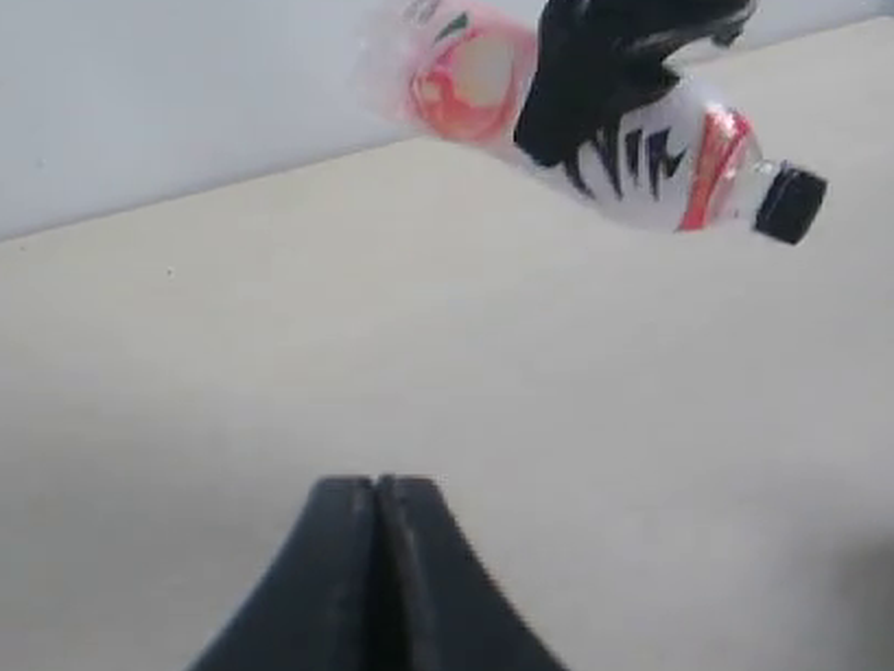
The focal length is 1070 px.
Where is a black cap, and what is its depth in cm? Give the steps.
Pixel: (794, 202)
Opposite edges: (774, 239), (808, 170)
Apparent span = sqrt((808 - 774)**2 + (239 - 170)**2) = 77 px
Physical span ~ 2.6 cm
Depth = focal length * physical span / apparent span = 1070 * 2.6 / 77 = 36.1 cm
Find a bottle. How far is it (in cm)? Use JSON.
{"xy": [676, 165], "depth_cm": 37.5}
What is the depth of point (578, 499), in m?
0.498
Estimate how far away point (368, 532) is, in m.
0.100
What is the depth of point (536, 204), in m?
0.707
